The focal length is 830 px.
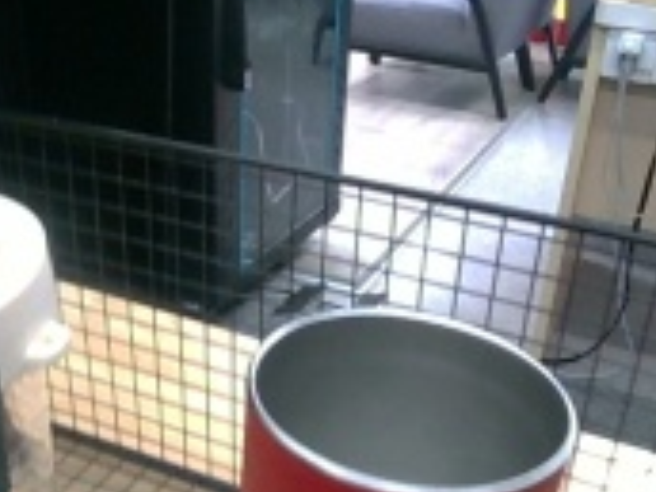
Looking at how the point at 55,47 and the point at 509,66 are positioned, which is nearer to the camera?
the point at 55,47

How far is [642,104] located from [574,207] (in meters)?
0.221

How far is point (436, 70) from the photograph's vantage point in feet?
12.156

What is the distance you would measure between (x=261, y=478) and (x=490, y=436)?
0.074m

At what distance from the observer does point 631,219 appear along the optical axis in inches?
58.45

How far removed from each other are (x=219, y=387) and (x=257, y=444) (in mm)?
252

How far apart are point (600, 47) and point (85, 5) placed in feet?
2.840

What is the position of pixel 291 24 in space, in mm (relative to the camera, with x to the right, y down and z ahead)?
(-71, -439, 1661)

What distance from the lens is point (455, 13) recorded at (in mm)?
3057

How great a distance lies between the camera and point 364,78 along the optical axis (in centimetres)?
350.6

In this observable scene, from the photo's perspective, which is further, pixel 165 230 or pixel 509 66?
pixel 509 66

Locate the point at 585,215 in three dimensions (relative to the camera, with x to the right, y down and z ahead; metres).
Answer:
(0.473, -0.056, 1.518)

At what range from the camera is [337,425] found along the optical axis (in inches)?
9.80

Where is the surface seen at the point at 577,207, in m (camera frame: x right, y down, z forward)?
(0.460, -0.070, 1.524)

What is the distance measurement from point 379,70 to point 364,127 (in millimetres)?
800

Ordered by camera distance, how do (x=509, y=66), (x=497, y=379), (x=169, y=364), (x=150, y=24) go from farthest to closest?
(x=509, y=66)
(x=150, y=24)
(x=169, y=364)
(x=497, y=379)

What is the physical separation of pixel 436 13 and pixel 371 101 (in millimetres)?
414

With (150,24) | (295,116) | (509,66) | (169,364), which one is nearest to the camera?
(169,364)

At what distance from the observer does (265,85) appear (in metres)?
1.618

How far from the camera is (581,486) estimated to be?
391 millimetres

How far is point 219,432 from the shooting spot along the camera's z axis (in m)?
0.412

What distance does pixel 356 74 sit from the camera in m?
3.589

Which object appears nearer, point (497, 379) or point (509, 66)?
point (497, 379)
